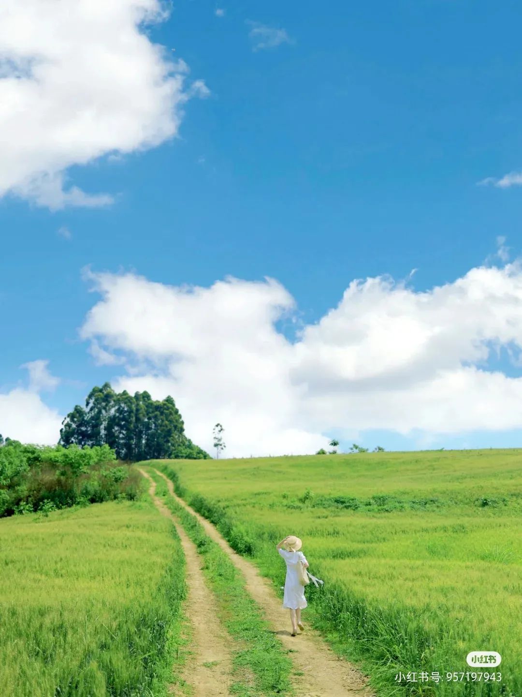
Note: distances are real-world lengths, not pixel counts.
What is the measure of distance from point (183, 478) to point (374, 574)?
5358cm

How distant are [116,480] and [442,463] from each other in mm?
43466

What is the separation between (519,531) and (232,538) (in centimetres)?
1501

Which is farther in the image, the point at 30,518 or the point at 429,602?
the point at 30,518

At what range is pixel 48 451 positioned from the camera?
2125 inches

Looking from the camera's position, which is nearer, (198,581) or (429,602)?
(429,602)

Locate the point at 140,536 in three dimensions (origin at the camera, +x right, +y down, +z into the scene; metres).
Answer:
(-6.12, 9.52, 28.69)

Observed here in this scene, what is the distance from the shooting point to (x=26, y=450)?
53594mm

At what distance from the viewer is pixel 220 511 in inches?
1442

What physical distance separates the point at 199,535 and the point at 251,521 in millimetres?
3425

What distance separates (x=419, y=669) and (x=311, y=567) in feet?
28.8

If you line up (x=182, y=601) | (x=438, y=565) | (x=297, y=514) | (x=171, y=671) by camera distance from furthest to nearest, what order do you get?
(x=297, y=514) → (x=438, y=565) → (x=182, y=601) → (x=171, y=671)

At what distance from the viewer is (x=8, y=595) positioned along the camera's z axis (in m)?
17.4

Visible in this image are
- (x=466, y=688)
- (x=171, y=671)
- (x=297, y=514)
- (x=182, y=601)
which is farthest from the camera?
(x=297, y=514)

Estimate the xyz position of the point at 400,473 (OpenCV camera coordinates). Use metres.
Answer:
(17.43, 15.60, 70.38)

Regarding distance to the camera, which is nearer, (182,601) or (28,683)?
(28,683)

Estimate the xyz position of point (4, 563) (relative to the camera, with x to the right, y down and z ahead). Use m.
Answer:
(-10.87, 9.12, 23.95)

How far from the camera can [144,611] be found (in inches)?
530

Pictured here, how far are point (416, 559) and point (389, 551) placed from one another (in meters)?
1.62

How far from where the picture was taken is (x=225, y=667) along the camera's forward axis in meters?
12.0

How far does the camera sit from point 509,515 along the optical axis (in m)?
37.2

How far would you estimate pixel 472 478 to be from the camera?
2237 inches

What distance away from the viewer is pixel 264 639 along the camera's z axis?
13664 millimetres
